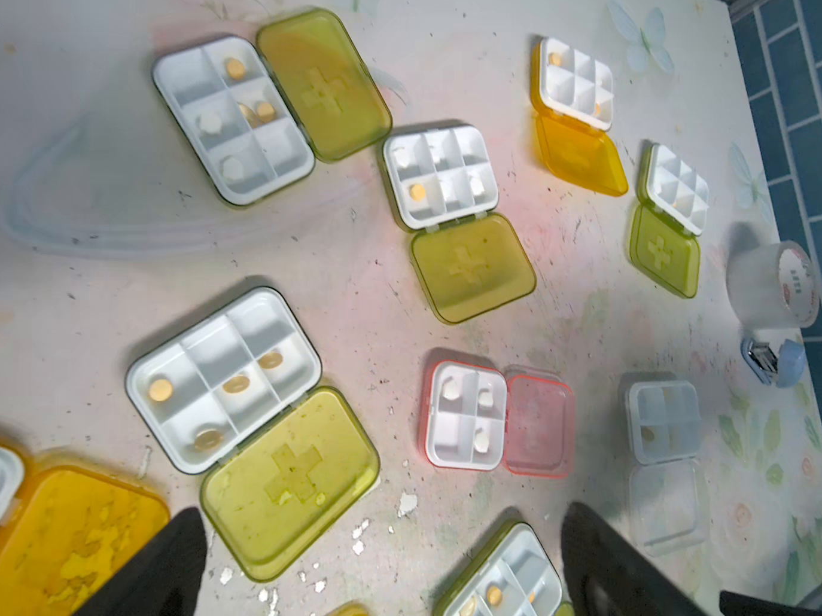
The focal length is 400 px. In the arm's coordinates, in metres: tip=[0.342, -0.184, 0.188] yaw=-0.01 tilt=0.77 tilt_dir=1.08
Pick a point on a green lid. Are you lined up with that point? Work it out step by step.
Green lid: pixel (334, 98)
Spot straight below the gripper: (269, 424)
Gap right in the image ≈ 0.033 m
Gap up in the image ≈ 0.210 m
Image right, in the arm's axes = (cos(yaw), sin(yaw)) = (cos(-0.01), sin(-0.01)) = (1.000, -0.010)
Image up, in the arm's axes = (-sin(yaw), cos(yaw)) = (0.010, 1.000)
Move = gap right × image right + gap up × image up = 0.033 × (1.000, -0.010) + 0.210 × (0.010, 1.000) = (0.035, 0.210) m
New position = tip + move = (0.342, -0.184) + (0.035, 0.210) = (0.377, 0.026) m
Distance to move = √(0.035² + 0.210²) = 0.213 m
Lined up (within 0.02 m)? 0.213 ≥ 0.02, so no
